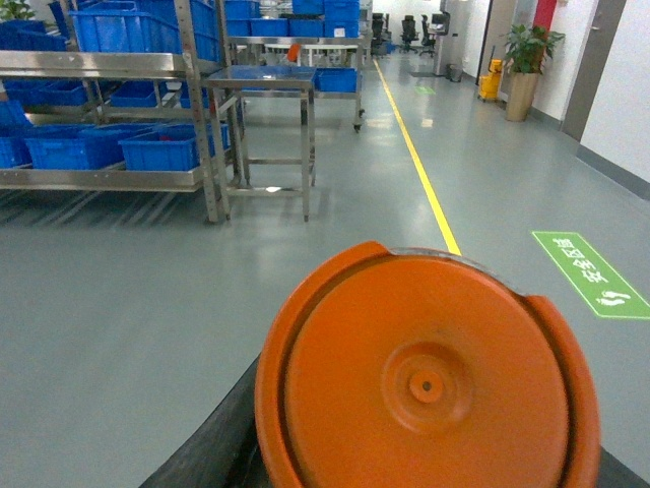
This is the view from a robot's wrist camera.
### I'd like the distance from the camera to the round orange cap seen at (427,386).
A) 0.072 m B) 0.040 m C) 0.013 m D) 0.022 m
A)

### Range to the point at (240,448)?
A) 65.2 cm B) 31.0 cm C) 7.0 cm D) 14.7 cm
C)

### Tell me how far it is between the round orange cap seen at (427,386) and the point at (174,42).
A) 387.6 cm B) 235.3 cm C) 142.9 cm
B)

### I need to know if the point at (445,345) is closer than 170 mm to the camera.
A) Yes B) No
A)

